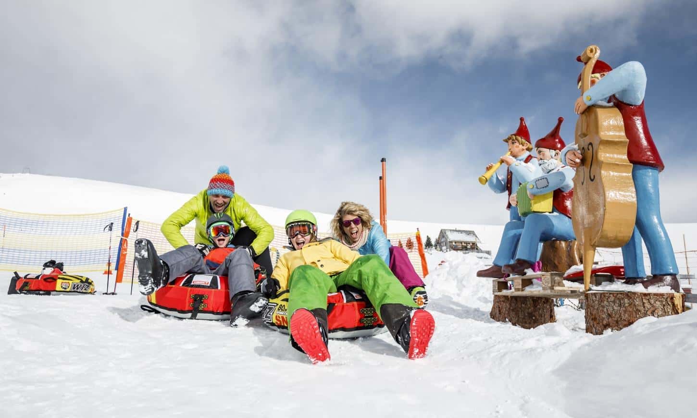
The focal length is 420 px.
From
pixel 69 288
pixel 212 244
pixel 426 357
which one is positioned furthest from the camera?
pixel 69 288

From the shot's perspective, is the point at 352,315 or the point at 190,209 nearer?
the point at 352,315

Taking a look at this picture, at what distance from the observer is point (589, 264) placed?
330 centimetres

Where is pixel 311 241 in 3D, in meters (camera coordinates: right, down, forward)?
(-0.31, 0.28, 3.60)

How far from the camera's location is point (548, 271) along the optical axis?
177 inches

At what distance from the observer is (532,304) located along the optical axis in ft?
14.0

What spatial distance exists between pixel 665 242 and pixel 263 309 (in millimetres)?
3107

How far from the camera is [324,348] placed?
2264mm

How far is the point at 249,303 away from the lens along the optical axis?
3.39m

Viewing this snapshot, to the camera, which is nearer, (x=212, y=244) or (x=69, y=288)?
(x=212, y=244)

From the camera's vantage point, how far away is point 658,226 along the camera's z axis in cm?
318

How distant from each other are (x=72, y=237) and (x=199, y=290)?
48.6 feet

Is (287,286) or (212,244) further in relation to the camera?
(212,244)

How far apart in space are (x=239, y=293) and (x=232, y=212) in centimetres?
128

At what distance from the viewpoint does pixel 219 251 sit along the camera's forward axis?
4.11 metres

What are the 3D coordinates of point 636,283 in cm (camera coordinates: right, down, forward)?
(224, 58, 329)

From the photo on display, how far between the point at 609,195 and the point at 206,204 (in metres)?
3.75

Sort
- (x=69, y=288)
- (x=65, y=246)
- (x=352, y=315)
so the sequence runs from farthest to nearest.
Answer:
(x=65, y=246)
(x=69, y=288)
(x=352, y=315)

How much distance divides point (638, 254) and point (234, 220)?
3731mm

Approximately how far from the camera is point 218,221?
4195 mm

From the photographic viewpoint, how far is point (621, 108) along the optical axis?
3.32 meters

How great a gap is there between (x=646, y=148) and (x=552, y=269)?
65.7 inches

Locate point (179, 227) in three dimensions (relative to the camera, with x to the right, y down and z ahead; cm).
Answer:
(-173, 19, 432)
